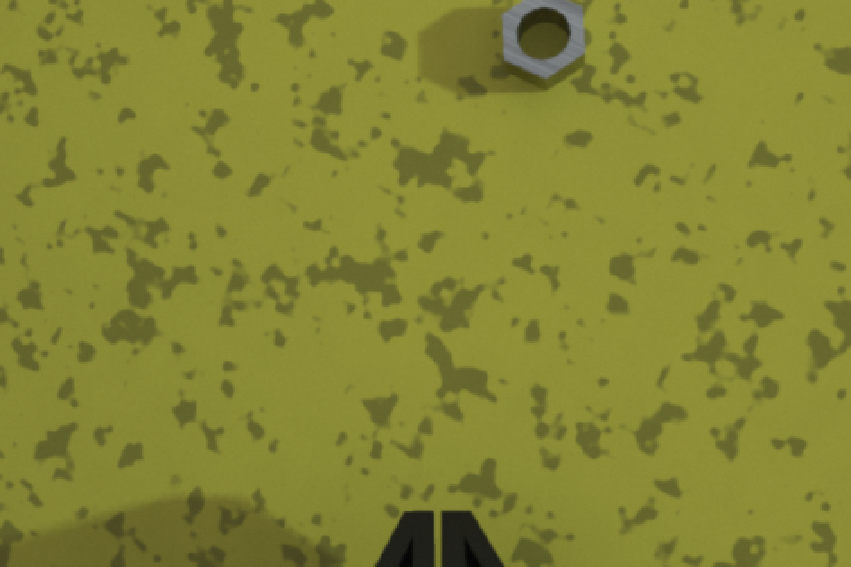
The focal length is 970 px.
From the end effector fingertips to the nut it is 9 centimeters.
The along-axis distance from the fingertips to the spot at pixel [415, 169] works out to 5 centimeters.
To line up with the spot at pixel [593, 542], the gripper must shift right.
